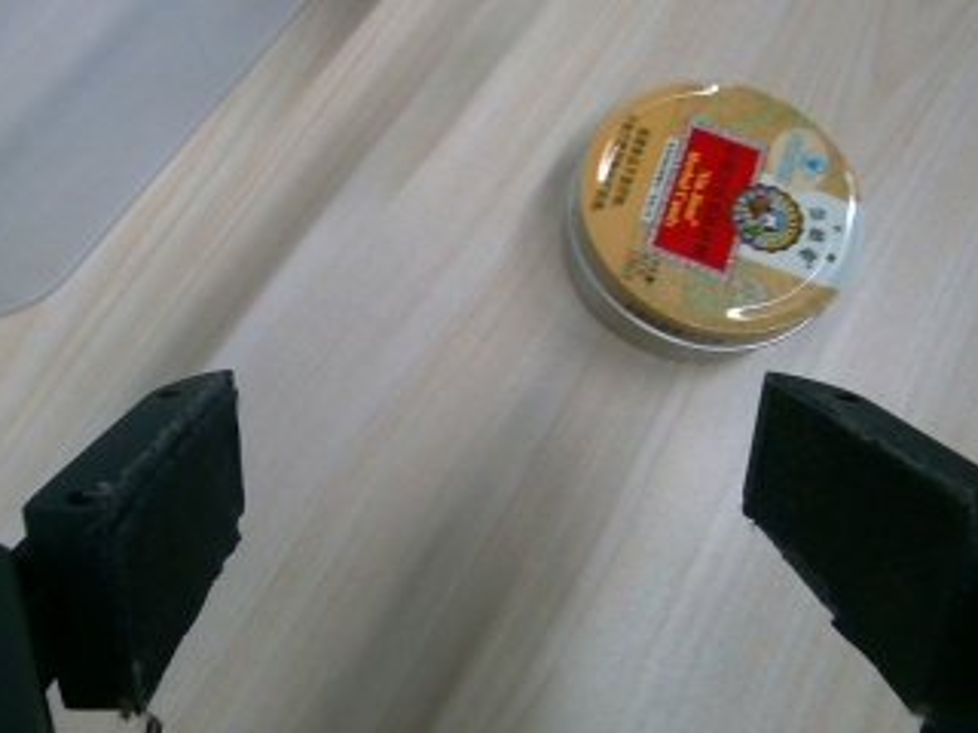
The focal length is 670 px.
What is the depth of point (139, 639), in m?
0.067
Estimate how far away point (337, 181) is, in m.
0.187
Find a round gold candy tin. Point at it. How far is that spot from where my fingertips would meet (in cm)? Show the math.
Where the fingertips would meet: pixel (493, 410), depth ≈ 11.4 cm
Round gold candy tin: pixel (713, 209), depth ≈ 16.1 cm
Forward = object depth − fingertip depth = 16.1 − 11.4 = 4.7 cm
Right of the fingertips ≈ 5.8 cm
Down from the fingertips ≈ -4.6 cm
Straight-line distance = √(forward² + right² + down²) = √(4.7² + 5.8² + (-4.6)²) = 8.8 cm
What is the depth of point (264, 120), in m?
0.192
